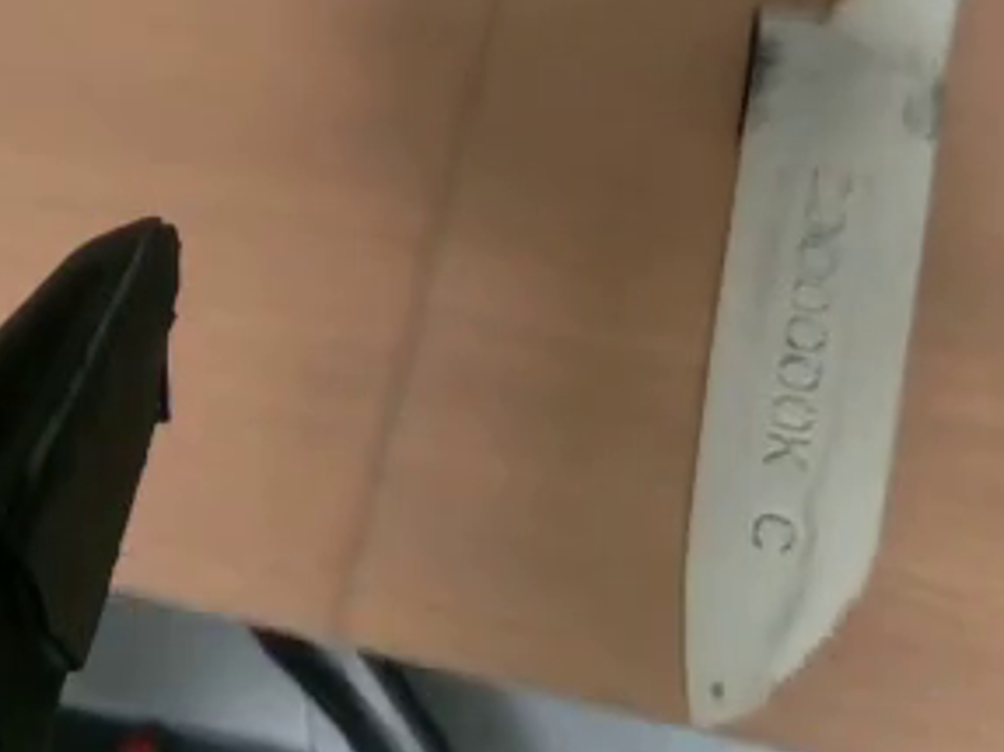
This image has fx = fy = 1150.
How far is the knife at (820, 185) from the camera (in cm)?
27.4
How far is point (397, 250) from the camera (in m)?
0.285
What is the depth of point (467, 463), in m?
0.275
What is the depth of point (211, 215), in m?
0.287
